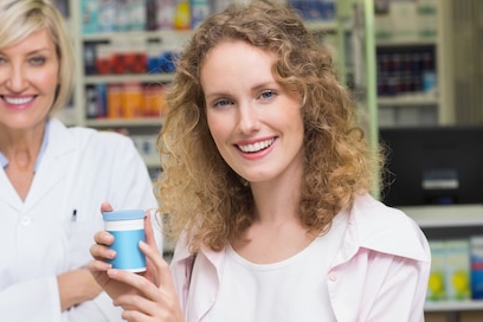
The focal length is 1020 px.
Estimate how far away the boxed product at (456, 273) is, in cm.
408.2
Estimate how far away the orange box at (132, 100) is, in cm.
664.8
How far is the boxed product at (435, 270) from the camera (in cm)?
409.8
